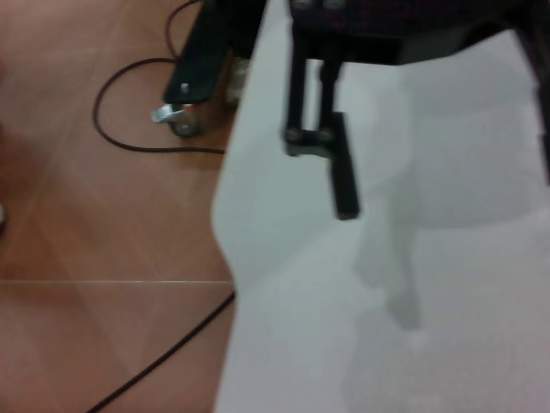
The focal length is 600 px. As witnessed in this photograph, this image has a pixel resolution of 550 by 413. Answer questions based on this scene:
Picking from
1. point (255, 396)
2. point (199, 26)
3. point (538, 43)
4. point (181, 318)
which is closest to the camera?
point (538, 43)

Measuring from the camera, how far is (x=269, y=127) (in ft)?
1.117

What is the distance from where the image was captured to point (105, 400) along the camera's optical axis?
108.7 cm

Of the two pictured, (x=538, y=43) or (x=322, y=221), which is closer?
(x=538, y=43)

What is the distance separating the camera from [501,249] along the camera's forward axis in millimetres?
270

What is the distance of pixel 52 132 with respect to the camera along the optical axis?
5.040 ft

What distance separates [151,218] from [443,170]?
106.4cm

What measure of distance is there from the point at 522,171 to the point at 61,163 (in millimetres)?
1332

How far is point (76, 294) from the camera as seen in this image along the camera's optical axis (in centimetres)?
122.8

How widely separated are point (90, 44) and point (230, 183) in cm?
154.2

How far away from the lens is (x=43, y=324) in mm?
1205

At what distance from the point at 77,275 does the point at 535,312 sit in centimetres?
113.4

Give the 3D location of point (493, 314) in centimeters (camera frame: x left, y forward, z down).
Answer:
(-9.1, 25.3, 4.5)

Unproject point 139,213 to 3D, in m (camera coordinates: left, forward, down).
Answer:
(0.294, 1.319, 0.015)

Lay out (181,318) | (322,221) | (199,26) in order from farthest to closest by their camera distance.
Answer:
1. (199,26)
2. (181,318)
3. (322,221)

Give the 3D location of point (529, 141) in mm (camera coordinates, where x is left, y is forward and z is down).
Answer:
(-126, 302, -32)

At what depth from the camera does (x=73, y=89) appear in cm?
161.6

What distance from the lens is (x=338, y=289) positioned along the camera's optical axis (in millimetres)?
272

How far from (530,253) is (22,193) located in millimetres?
1363

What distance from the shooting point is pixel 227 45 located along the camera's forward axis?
139.5cm

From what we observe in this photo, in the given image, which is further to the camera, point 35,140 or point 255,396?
point 35,140

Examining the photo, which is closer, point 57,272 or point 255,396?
point 255,396

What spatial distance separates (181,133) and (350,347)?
119.9 cm
